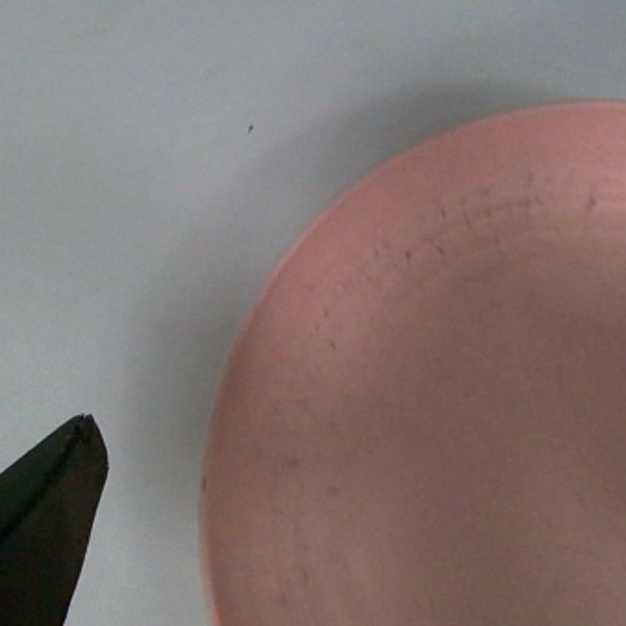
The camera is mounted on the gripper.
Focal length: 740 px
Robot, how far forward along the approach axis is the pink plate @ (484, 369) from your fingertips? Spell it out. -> Ninety-three millimetres
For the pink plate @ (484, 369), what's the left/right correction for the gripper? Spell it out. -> Thirty-eight millimetres right
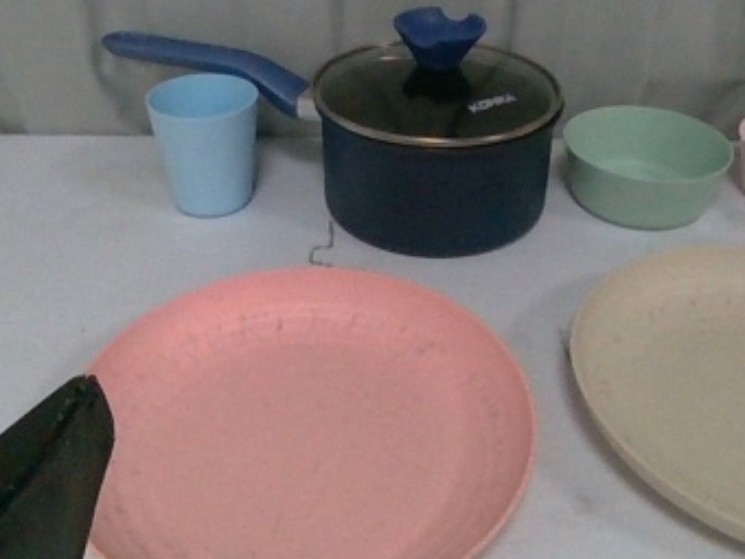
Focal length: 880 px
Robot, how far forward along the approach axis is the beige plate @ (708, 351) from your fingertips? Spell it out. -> Three hundred six millimetres
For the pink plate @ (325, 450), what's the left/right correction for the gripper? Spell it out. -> Twenty-eight millimetres left
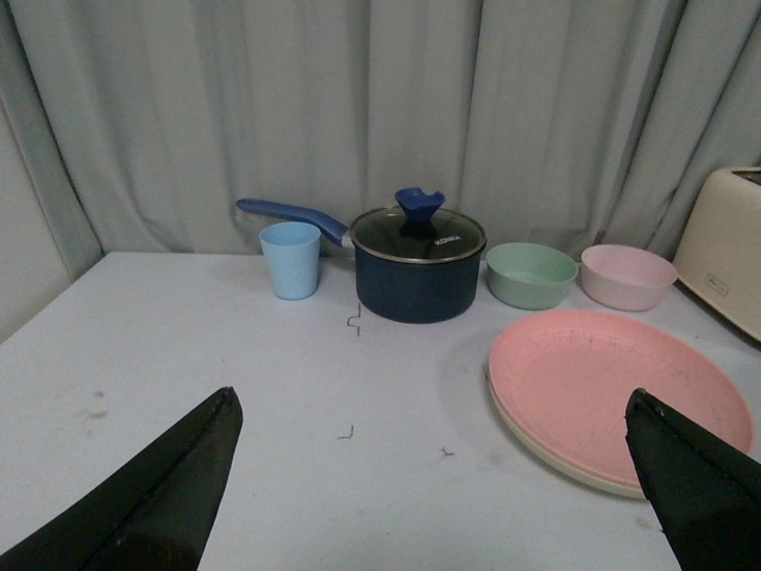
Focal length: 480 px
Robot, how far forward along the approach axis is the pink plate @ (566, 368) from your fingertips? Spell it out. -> Three hundred seventeen millimetres
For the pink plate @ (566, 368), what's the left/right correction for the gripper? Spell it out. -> One hundred eighty-nine millimetres right
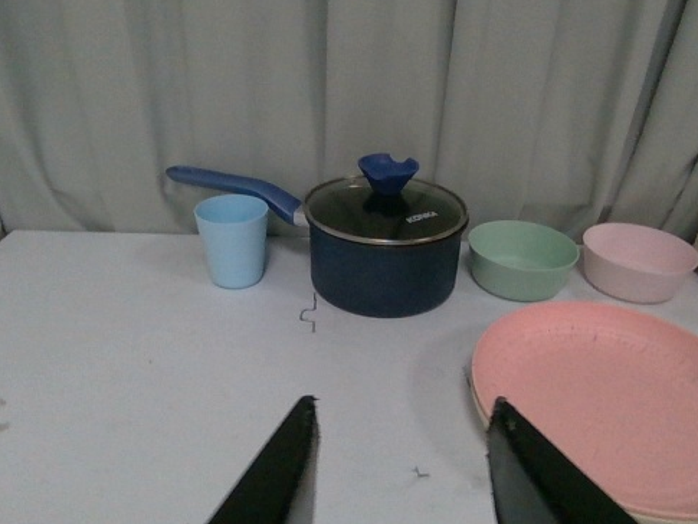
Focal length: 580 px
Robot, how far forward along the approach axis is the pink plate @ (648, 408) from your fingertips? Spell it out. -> Two hundred seventy-three millimetres
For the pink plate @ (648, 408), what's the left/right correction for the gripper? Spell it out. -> Two hundred forty-three millimetres right
